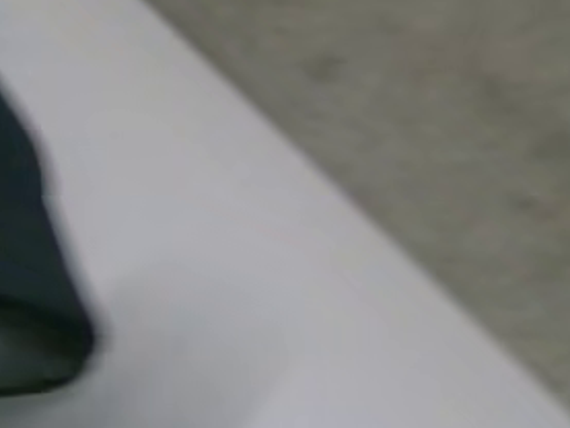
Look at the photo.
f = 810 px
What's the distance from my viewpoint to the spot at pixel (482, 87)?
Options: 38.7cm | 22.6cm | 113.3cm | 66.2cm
66.2cm
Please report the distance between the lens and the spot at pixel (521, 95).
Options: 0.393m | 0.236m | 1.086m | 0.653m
0.653m
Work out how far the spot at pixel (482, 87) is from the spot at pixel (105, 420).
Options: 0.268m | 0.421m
0.421m
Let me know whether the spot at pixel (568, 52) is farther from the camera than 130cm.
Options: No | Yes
No
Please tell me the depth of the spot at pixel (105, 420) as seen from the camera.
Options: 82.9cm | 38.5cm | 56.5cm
38.5cm
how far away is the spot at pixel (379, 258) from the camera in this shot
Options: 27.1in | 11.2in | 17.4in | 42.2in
27.1in
